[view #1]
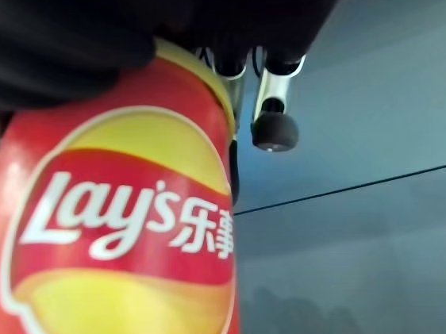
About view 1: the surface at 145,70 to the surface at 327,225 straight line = 19.1 cm
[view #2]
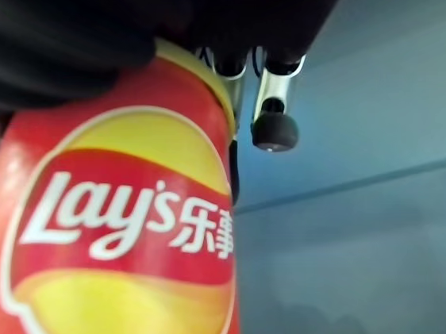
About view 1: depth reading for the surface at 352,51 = 23.1 cm
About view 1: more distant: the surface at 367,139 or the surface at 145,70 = The surface at 367,139
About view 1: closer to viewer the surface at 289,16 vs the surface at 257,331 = The surface at 289,16
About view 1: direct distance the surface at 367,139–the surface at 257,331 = 17.9 cm
